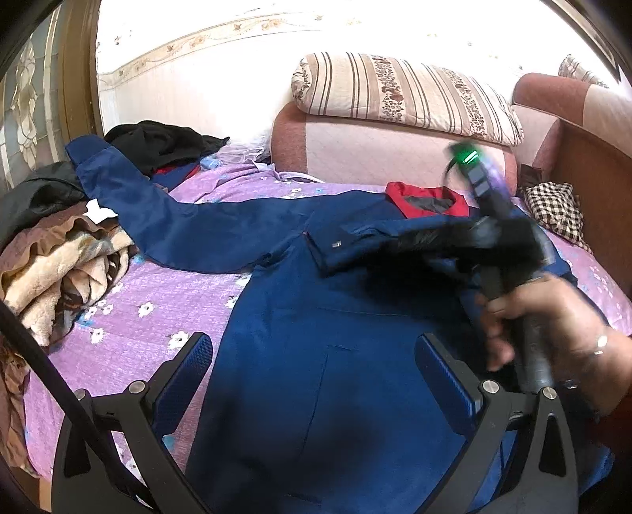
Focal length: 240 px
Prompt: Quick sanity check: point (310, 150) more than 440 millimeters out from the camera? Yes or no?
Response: yes

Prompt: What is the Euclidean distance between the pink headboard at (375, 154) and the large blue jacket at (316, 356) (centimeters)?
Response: ~54.0 centimeters

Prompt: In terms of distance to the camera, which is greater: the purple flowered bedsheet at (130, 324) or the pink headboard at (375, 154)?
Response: the pink headboard

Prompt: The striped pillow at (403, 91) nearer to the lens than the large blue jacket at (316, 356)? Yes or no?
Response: no

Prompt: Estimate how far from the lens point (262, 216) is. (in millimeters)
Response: ~410 millimeters

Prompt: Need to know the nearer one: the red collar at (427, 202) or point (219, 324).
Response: point (219, 324)

